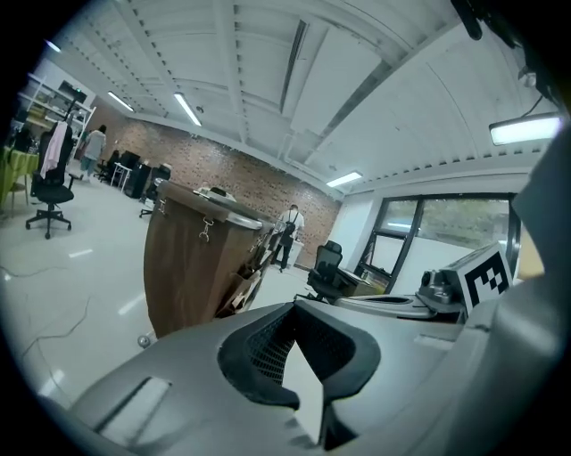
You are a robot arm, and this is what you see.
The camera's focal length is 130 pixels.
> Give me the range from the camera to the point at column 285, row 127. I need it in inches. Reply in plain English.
Relative to the camera, the point at column 285, row 127 sits at a depth of 95.3 inches.
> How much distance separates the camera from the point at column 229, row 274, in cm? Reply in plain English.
Relative to the camera, the point at column 229, row 274 sits at a depth of 36.3 centimetres.
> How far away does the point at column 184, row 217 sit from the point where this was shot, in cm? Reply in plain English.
Measured from the camera, the point at column 184, row 217 is 31.8 centimetres away.
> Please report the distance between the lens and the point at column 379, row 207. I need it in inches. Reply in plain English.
From the lens, the point at column 379, row 207 is about 113.1 inches away.
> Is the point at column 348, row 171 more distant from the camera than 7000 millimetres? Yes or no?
no
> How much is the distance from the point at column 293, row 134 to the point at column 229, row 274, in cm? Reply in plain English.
Going straight from the point at column 293, row 134 to the point at column 229, row 274 covers 260.0 centimetres.
